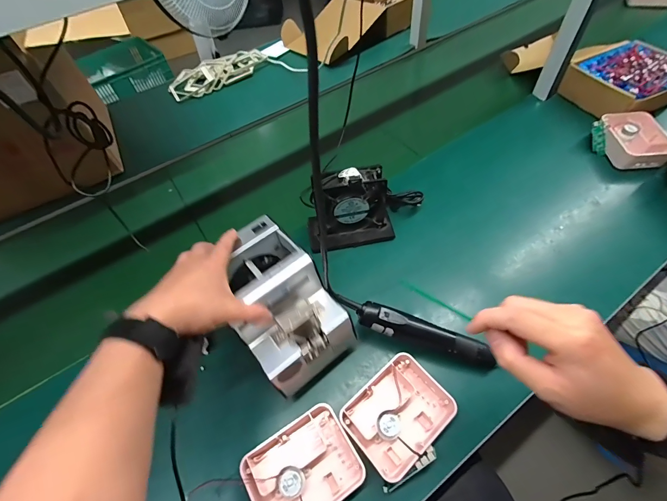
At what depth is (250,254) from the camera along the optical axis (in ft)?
1.421

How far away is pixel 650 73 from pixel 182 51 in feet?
8.092

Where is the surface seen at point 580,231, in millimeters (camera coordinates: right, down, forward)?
(451, -35, 571)

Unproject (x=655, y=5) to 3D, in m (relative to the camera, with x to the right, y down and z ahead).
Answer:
(1.051, -0.799, 1.021)

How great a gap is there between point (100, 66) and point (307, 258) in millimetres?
2431

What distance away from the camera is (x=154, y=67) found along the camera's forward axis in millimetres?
1967

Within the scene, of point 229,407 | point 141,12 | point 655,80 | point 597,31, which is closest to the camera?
point 229,407

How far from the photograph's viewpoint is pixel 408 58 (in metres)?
1.038

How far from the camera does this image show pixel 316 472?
0.397 m

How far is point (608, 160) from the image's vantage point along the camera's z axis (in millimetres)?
653

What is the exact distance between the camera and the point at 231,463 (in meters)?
0.420

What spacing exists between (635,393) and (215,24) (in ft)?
4.324

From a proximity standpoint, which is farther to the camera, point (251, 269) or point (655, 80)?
point (655, 80)

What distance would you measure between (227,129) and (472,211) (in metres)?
0.822

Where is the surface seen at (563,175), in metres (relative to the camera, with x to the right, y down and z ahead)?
(0.480, -0.156, 0.653)

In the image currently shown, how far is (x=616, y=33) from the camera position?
42.73 inches

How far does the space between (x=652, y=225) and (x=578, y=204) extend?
11.4 centimetres

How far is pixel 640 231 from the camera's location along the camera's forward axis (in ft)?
1.820

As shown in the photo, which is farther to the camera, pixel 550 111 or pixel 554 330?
pixel 550 111

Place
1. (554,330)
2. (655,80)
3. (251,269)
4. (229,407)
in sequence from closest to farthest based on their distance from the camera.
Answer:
(554,330)
(251,269)
(229,407)
(655,80)

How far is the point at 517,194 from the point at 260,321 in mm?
568

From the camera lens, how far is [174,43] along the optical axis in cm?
211.3

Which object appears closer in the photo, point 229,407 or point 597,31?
point 229,407
